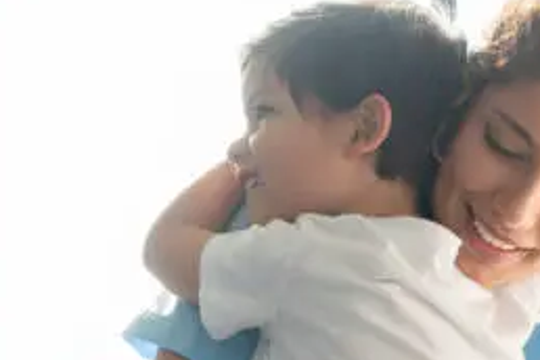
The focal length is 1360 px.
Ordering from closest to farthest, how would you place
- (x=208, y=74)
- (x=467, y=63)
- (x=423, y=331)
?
(x=423, y=331)
(x=467, y=63)
(x=208, y=74)

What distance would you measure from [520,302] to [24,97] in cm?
157

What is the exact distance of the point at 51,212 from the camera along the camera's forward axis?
8.89 feet

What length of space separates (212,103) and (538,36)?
1349 mm

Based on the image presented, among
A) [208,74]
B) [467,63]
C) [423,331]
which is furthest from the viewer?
[208,74]

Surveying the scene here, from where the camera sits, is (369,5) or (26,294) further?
(26,294)

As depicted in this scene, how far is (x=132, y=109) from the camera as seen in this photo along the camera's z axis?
269 cm

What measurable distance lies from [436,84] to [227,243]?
0.30 meters

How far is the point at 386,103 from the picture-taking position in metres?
1.35

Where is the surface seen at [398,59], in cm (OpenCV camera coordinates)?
(13, -12, 137)

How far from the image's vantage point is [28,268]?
2.70 meters

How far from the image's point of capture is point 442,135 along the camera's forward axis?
4.61ft

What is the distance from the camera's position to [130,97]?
8.85ft

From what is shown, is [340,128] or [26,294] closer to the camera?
[340,128]

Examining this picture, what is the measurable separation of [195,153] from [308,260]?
4.79ft

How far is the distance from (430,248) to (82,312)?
4.99 feet

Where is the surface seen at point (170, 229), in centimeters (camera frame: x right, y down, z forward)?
(-10, 5, 136)

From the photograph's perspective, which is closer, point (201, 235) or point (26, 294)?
point (201, 235)

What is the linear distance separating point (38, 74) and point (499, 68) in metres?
1.50

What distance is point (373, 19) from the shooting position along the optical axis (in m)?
1.38

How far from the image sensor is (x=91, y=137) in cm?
270

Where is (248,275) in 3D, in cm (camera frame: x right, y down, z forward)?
(-2, 9, 124)

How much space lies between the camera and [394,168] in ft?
4.49
